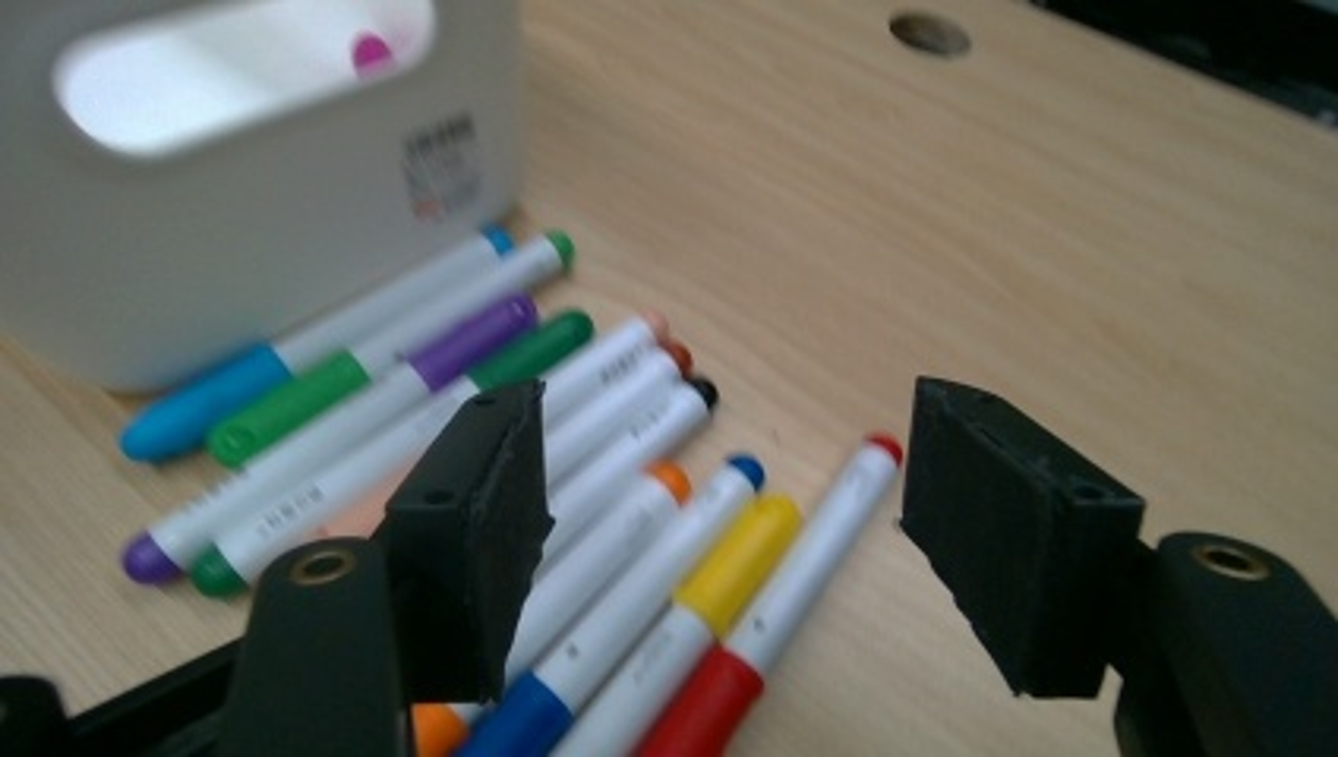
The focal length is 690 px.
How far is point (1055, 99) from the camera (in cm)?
37.2
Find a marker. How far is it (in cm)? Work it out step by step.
Position in the image: (168, 427)
Edges: (127, 452), (503, 233)
Size in pixels = √((503 − 127)² + (452 − 233)²) = 435 px
Real size ≈ 13.2 cm
Distance from the camera = focal length × real size / size in pixels = 690 × 13.2 / 435 = 20.9 cm
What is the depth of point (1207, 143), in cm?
36.3
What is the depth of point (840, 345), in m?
0.26
